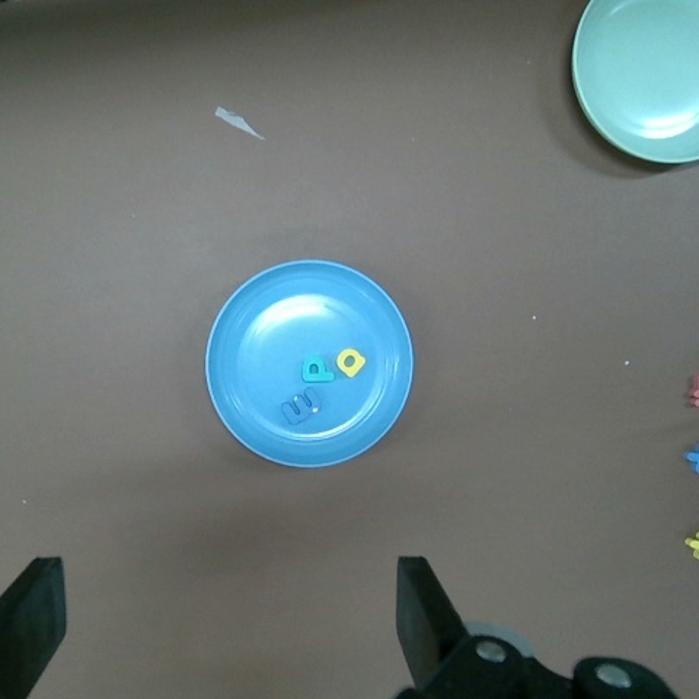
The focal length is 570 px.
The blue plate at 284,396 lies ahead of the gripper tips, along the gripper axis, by 389 millimeters.
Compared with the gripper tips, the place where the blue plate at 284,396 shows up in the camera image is higher.
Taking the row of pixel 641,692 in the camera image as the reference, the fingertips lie above it.
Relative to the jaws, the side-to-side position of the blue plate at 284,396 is 26 millimeters to the right.
